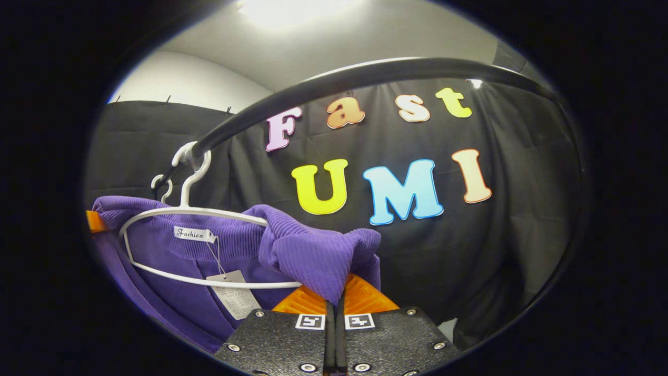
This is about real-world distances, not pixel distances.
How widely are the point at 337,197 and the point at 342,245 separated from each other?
2.739 ft

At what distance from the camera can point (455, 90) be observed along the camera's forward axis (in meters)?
0.789

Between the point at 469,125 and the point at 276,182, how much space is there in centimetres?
136.0

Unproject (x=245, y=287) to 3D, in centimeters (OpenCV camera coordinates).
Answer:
(-10.6, 13.4, 14.8)

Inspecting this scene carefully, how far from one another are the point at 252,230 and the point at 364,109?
1.075 m

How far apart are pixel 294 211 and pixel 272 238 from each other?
2.916ft

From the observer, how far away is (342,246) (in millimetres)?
121

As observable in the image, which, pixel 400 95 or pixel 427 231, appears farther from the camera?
pixel 400 95

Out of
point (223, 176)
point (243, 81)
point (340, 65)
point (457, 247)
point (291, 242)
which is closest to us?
point (291, 242)

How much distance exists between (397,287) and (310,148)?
1080 millimetres

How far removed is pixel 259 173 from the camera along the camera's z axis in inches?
43.81

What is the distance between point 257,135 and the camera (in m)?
1.172

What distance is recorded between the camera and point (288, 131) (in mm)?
1101

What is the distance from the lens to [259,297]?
0.156m

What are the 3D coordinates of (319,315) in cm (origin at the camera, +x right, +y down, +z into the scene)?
(-0.8, 7.7, 6.5)

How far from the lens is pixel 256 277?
0.539 ft

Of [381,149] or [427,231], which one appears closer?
[427,231]

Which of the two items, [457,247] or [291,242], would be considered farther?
[457,247]

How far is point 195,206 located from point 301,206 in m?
0.739

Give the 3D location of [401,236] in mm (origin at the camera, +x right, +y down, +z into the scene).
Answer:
(353, 285, 797)

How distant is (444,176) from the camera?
77.7 centimetres

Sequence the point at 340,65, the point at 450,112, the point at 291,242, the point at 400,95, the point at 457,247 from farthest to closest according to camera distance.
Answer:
the point at 340,65 > the point at 400,95 > the point at 450,112 > the point at 457,247 > the point at 291,242

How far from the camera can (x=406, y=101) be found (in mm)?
903
